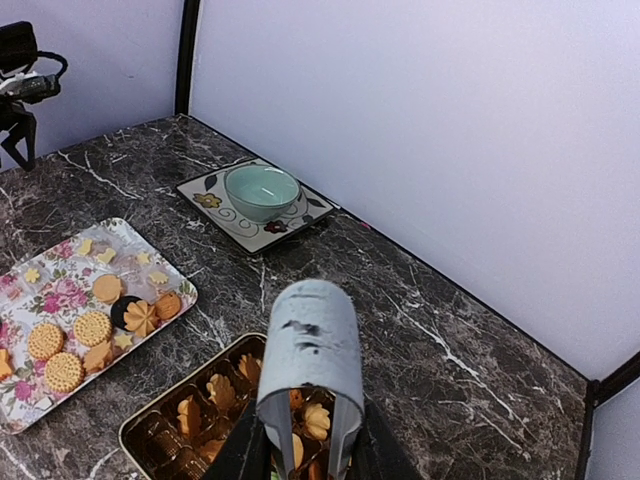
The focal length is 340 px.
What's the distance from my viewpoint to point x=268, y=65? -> Around 643 millimetres.
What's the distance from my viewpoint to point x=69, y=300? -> Around 355 millimetres.
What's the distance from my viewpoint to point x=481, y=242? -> Around 529 millimetres.
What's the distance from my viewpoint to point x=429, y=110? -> Around 496 millimetres.
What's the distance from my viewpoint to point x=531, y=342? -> Around 492 millimetres.
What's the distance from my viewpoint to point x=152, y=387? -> Around 317 millimetres.
